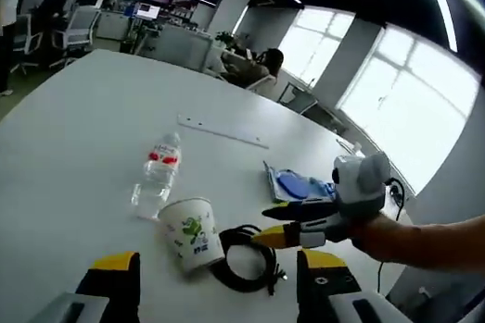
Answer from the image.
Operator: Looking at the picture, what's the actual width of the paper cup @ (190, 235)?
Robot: Roughly 6.2 cm
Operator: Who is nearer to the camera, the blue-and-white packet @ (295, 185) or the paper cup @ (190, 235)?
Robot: The paper cup
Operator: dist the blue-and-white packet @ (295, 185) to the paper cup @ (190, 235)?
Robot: Roughly 36.0 cm
